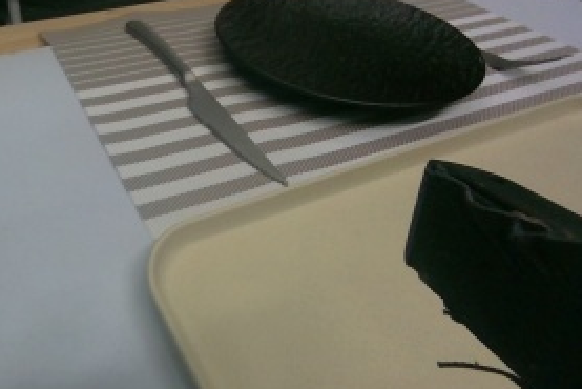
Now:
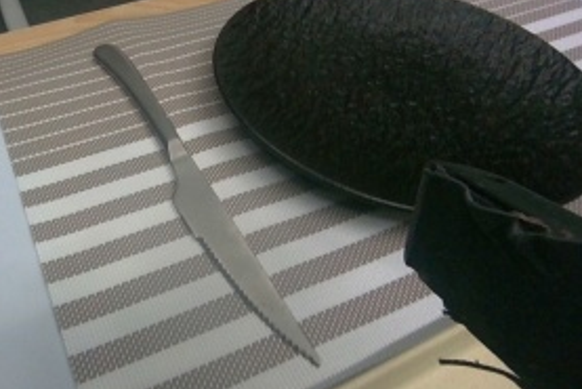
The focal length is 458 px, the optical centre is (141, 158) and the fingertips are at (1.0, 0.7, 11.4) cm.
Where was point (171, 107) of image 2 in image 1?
[184, 58]
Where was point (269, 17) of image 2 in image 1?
[255, 5]
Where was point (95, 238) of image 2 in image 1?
[135, 124]
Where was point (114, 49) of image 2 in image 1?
[141, 23]
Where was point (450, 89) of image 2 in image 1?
[382, 52]
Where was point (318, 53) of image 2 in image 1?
[290, 28]
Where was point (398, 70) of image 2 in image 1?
[347, 40]
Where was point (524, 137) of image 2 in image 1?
[430, 77]
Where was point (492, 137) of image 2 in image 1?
[409, 77]
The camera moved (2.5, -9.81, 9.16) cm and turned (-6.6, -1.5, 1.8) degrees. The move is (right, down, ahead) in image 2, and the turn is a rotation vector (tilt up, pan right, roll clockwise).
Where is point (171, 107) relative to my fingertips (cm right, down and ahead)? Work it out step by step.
Match in image 1: (184, 58)
Lens distortion: small
Corrected for the turn = (184, 58) rotated by (6.6, 1.5, -1.8) degrees = (194, -1)
Disparity in y = -1 - 107 = -108 px
Pixels from centre = -1 - 158 = -159 px
Depth = (focal length * move down - pixels from centre * move ahead) / disparity = (458 * (-9.81) - (-159) * 9.16) / (-108) = (-4492.98 - (-1456.44)) / (-108) = -3036.54 / (-108) = 28.1 cm
Right of the camera = (x - centre x) * depth / focal length = (171 - 141) * 28.1 / 458 = 1.8 cm
Down from the camera = (y - centre y) * depth / focal length = (107 - 158) * 28.1 / 458 = -3.1 cm
From the fingertips = (right, down, depth) - fingertips = (1.8, -3.1, 28.1) - (1.0, 0.7, 11.4) = (0.8, -3.8, 16.7) cm
Between the fingers? no
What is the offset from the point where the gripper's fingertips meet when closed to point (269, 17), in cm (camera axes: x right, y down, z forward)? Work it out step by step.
Match in image 1: (255, 5)
Lens distortion: small
Corrected for the turn = (255, 5) rotated by (6.6, 1.5, -1.8) degrees = (268, -62)
Disparity in y = -62 - 17 = -79 px
Pixels from centre = -62 - 158 = -220 px
Depth = (focal length * move down - pixels from centre * move ahead) / disparity = (458 * (-9.81) - (-220) * 9.16) / (-79) = (-4492.98 - (-2015.2)) / (-79) = -2477.78 / (-79) = 31.4 cm
Right of the camera ~ 8.9 cm
Down from the camera ~ -9.7 cm
From the fingertips = (right, down, depth) - fingertips = (8.9, -9.7, 31.4) - (1.0, 0.7, 11.4) = (7.9, -10.4, 20.0) cm
Between the fingers? no
